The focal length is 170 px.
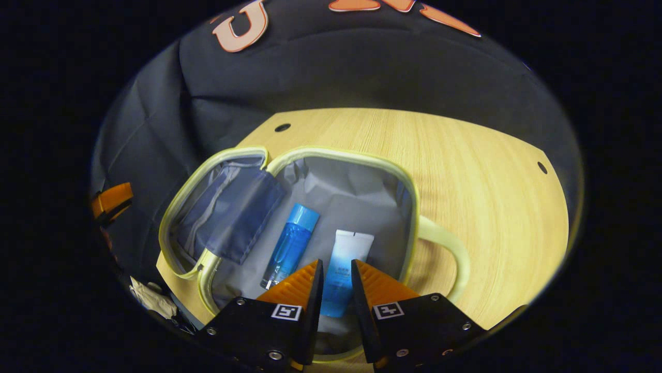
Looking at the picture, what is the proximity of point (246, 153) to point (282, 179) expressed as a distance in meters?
0.116

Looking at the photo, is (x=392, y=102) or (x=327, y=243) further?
(x=392, y=102)

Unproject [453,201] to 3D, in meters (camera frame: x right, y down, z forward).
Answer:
(0.192, 0.018, 0.220)

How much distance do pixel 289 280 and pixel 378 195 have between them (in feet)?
0.560

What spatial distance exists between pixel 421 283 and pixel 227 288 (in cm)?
25.4

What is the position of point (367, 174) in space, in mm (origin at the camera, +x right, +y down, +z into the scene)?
(45, -25, 219)

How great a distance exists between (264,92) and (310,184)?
0.451 m

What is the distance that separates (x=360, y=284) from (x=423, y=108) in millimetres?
474

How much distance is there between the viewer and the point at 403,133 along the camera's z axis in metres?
0.337

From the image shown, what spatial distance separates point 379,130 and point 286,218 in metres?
0.296

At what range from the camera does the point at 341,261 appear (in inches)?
6.39

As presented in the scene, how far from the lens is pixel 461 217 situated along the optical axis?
20.0 centimetres

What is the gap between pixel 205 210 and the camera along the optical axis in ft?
0.855

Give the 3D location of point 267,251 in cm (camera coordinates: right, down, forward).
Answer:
(-9.1, 9.3, 20.3)

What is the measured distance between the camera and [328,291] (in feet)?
0.461

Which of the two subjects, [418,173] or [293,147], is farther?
[293,147]

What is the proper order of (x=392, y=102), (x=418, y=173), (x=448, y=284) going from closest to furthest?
(x=448, y=284)
(x=418, y=173)
(x=392, y=102)

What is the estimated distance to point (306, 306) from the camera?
0.073m

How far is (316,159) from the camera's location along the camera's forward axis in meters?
0.246

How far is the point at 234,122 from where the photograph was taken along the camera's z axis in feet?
1.934

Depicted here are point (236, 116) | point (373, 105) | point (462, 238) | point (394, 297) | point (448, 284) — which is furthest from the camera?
point (236, 116)

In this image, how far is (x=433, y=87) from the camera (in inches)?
11.02

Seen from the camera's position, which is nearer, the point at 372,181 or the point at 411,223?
the point at 411,223
